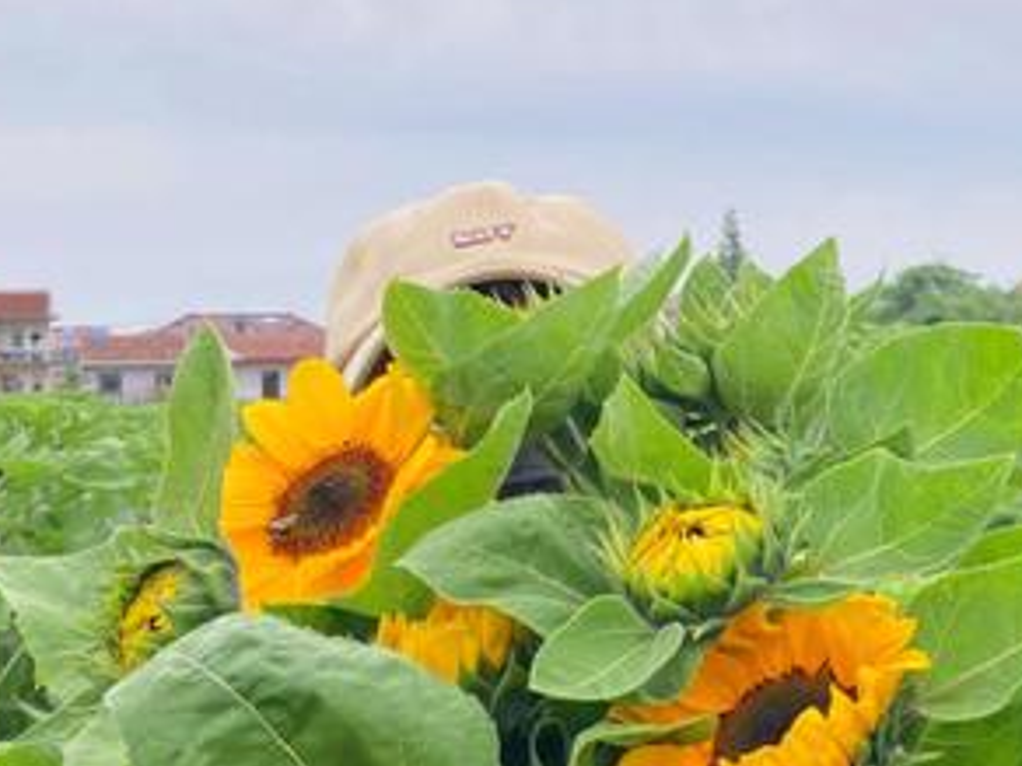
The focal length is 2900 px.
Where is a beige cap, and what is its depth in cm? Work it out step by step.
Pixel: (463, 257)
Edge pixels: (330, 299), (600, 215)
Span in the image = √((600 - 330)² + (299 - 215)²) = 283 px
Real span ≈ 16.3 cm
Depth = focal length · real span / span in the image = 2900 · 16.3 / 283 = 167.0 cm
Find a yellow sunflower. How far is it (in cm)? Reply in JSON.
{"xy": [768, 722], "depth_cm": 120.1}
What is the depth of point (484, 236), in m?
1.66
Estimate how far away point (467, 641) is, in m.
1.23
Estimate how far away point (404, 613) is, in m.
1.26
